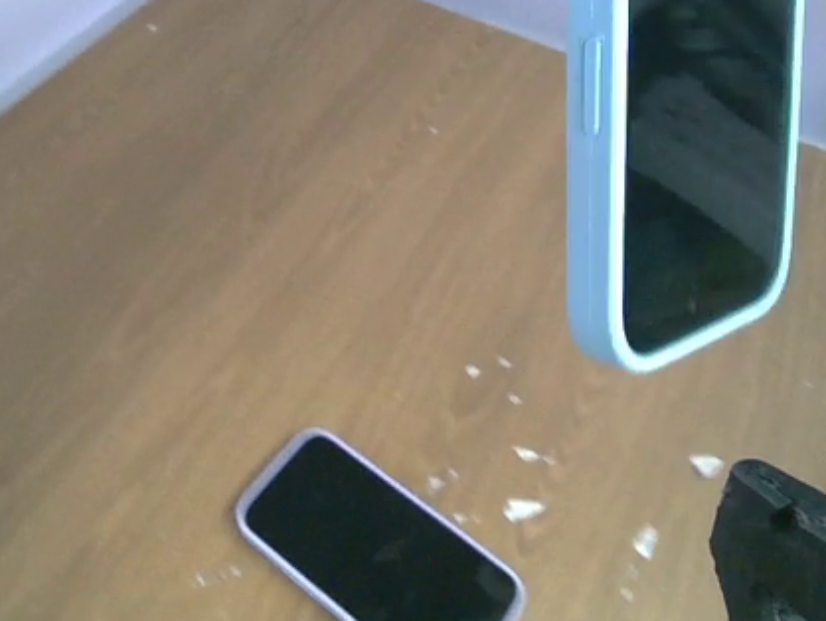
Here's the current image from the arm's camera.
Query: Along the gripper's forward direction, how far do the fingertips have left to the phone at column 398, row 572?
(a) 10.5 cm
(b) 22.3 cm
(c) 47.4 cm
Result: (b)
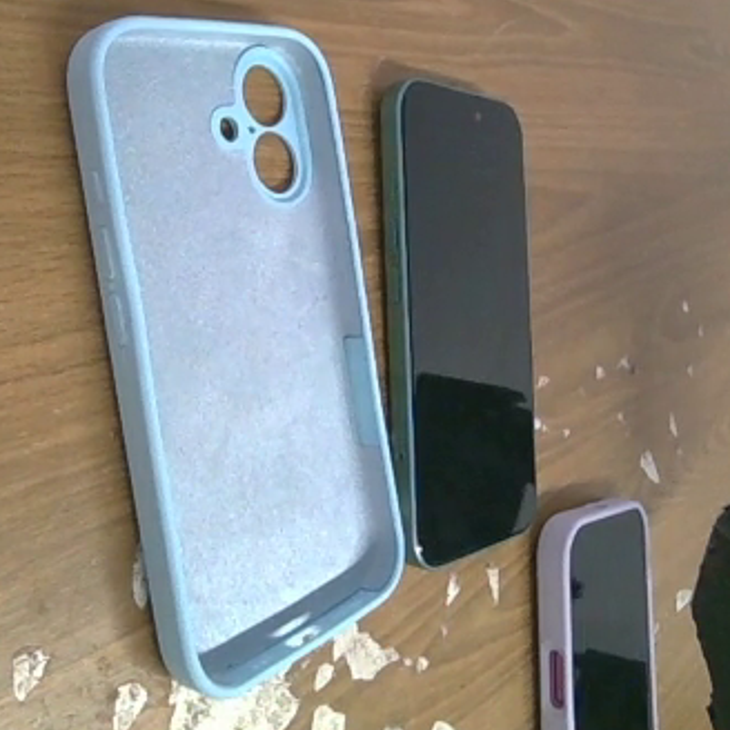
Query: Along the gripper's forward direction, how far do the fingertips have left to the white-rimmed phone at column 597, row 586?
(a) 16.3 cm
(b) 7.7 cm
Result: (a)
